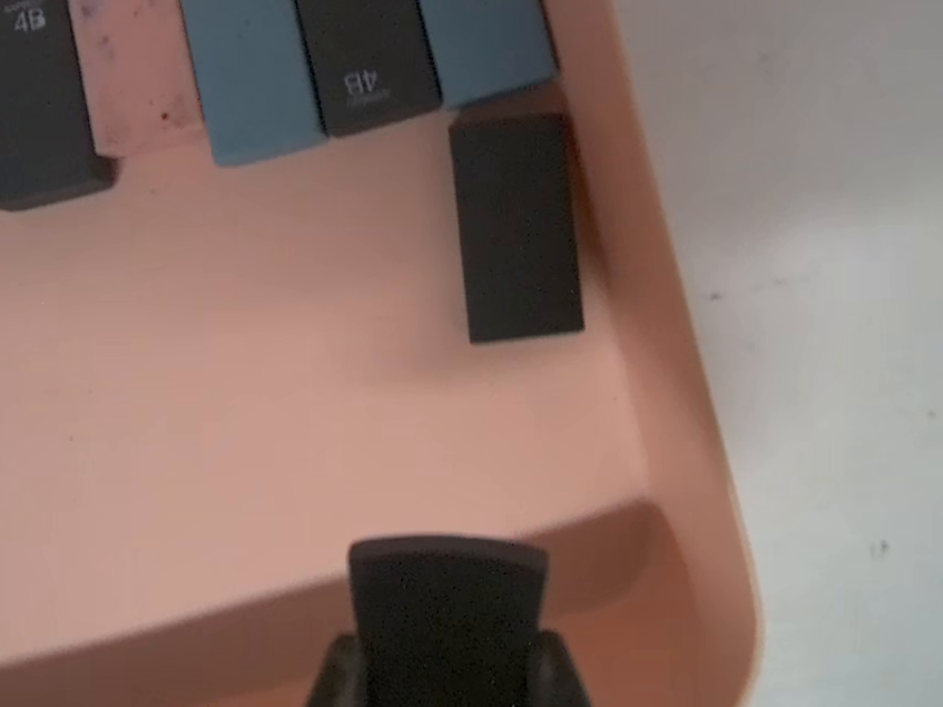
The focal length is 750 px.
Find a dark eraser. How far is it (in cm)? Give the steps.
Pixel: (507, 154)
Endpoints: (459, 232), (572, 223)
Span in the image = sqrt((572 - 459)^2 + (232 - 223)^2) = 113 px
True span ≈ 2.4 cm
Depth = focal length * true span / span in the image = 750 * 2.4 / 113 = 15.9 cm
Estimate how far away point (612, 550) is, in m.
0.168
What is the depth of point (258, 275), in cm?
17.0
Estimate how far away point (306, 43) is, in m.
0.161
